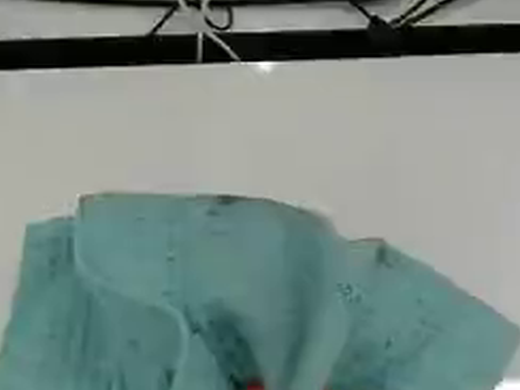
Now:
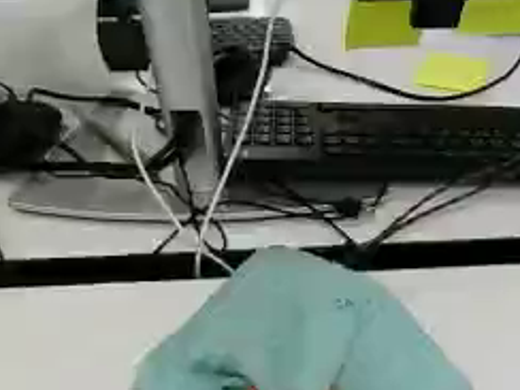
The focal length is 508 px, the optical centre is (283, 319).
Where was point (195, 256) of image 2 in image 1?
[196, 39]
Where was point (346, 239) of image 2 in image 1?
[371, 20]
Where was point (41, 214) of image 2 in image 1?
out of view
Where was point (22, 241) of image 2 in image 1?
out of view
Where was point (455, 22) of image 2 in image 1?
out of view
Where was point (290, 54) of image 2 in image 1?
out of view
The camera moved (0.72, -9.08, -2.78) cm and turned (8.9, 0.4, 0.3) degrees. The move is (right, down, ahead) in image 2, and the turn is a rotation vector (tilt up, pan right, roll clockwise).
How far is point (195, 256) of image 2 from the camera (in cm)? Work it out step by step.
In image 1: (196, 39)
Lens distortion: small
With the camera's turn undone = (196, 39) rotated by (-8.9, -0.4, -0.3) degrees = (197, 135)
Parallax in y = 135 - 256 = -121 px
Pixels from centre = 135 - 319 = -184 px
Depth = (focal length * move down - pixels from centre * move ahead) / parallax = (508 * (-9.08) - (-184) * (-2.78)) / (-121) = (-4612.64 - 511.52) / (-121) = -5124.16 / (-121) = 42.3 cm
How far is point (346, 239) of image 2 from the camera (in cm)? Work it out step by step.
In image 1: (371, 20)
Lens distortion: small
With the camera's turn undone = (371, 20) rotated by (-8.9, -0.4, -0.3) degrees = (360, 118)
Parallax in y = 118 - 239 = -121 px
Pixels from centre = 118 - 319 = -201 px
Depth = (focal length * move down - pixels from centre * move ahead) / parallax = (508 * (-9.08) - (-201) * (-2.78)) / (-121) = (-4612.64 - 558.78) / (-121) = -5171.42 / (-121) = 42.7 cm
